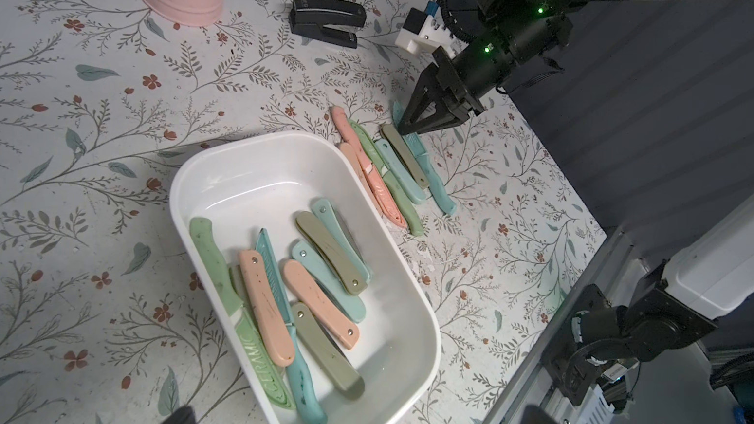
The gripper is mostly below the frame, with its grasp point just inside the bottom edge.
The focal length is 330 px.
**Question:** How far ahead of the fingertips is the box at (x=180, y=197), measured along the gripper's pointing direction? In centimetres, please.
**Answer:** roughly 17.1 centimetres

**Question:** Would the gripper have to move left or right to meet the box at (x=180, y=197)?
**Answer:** left

